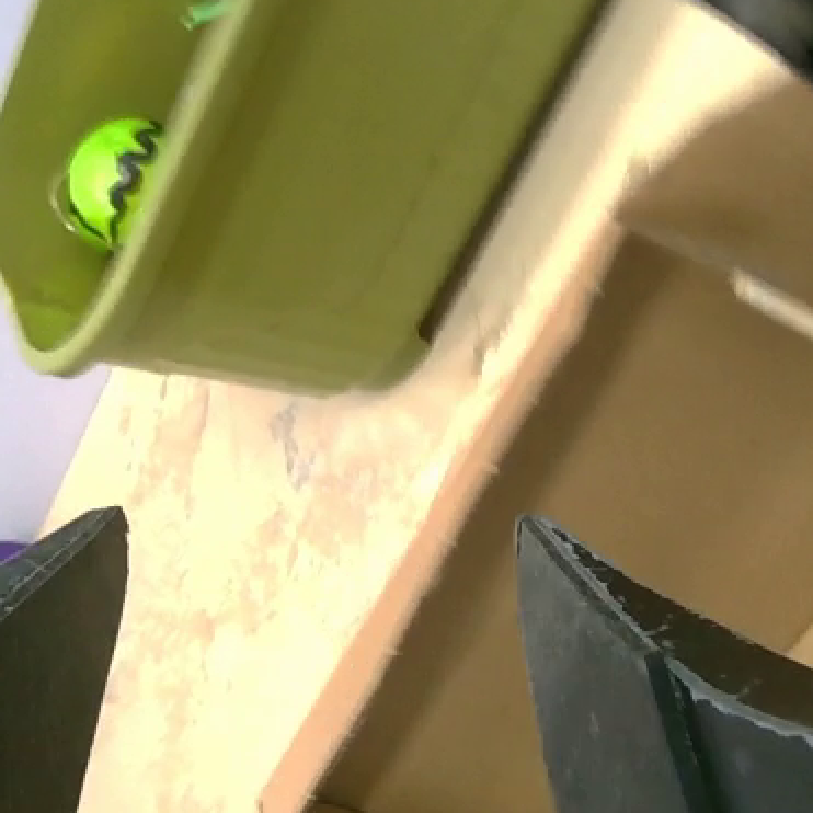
Question: Is the box at pixel (x=792, y=421) on the gripper's right or left side?
Answer: Right

Question: how far is the green fruit bin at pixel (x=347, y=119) off the gripper centerline, left or right?
Answer: Right by 0.003 m

Question: How much more forward travel do the fingers need to be level with the box at pixel (x=792, y=421)?
Answer: 0.061 m

Question: Find the distance between the green fruit bin and the camera.
Answer: 0.315 m

